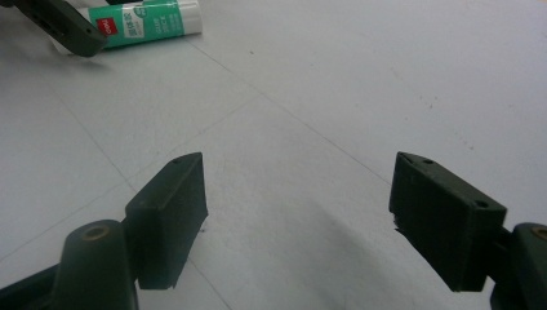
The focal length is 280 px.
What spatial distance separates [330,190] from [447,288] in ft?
0.207

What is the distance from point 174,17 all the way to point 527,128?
24.2 centimetres

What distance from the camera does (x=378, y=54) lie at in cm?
21.1

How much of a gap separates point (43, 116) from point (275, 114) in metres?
0.134

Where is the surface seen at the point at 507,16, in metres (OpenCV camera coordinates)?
(0.217, -0.128, 0.256)

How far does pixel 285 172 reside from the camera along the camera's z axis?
14.6 centimetres

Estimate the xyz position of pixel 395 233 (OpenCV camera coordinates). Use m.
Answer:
(0.057, 0.036, 0.130)

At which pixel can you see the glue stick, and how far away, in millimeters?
[145, 22], 190 millimeters

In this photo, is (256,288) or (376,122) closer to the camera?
(256,288)

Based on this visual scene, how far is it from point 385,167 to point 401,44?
0.125 m

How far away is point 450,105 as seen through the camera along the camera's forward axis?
0.183 meters

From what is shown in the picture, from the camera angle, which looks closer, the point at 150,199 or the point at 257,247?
the point at 150,199

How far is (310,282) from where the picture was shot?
115mm

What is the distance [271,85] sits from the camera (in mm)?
184

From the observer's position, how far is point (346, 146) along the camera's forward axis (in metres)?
0.158

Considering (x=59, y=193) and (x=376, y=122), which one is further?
(x=376, y=122)

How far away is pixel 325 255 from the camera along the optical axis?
0.122 meters

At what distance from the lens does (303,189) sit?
0.141 meters
